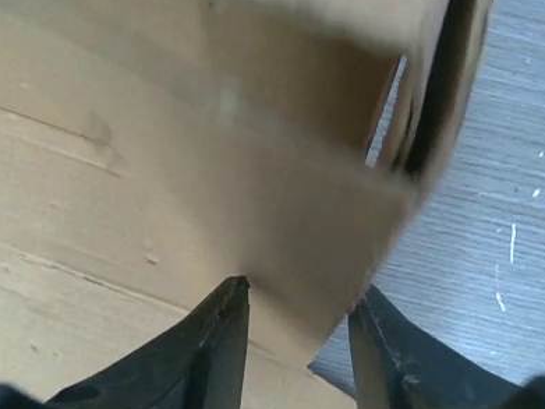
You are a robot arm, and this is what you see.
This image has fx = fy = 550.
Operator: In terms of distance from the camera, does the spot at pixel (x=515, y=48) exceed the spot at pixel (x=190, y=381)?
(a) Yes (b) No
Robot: (a)
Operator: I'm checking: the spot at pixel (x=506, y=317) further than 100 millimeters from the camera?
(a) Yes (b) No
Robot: (a)
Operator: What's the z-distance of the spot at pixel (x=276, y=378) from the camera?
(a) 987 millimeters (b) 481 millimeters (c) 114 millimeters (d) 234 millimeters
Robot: (d)
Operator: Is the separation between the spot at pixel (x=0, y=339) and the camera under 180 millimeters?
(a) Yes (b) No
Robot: (b)
